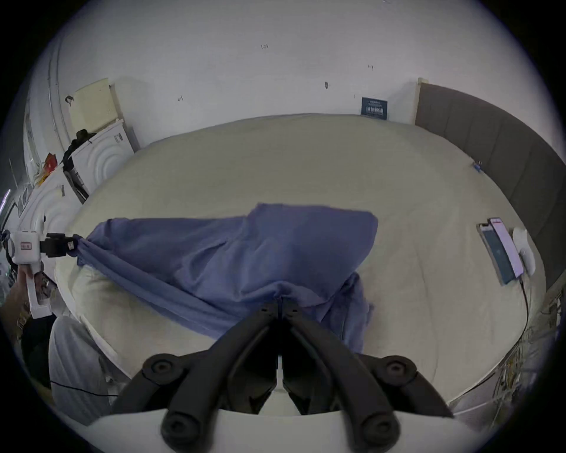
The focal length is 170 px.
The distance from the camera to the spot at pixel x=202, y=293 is 15 cm.
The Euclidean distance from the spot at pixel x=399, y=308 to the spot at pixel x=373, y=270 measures 6 cm.
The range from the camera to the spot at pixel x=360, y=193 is 27 cm.
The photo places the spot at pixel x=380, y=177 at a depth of 30 cm.
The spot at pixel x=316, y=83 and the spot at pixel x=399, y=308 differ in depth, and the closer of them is the spot at pixel x=399, y=308.
